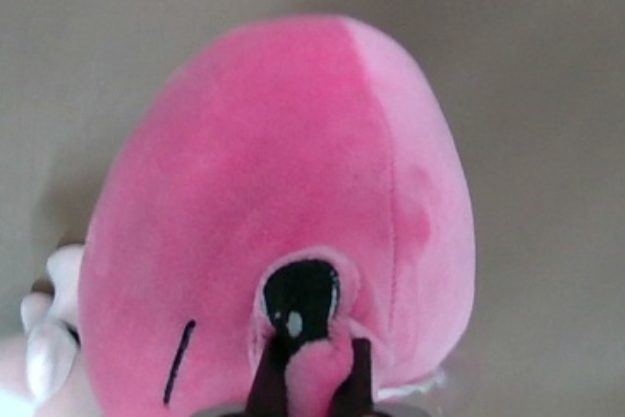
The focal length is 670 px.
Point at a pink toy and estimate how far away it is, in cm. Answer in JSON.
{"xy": [291, 167], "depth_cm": 17.0}
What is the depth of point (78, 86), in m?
0.450
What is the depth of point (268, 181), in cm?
17.1
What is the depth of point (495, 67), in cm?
46.6
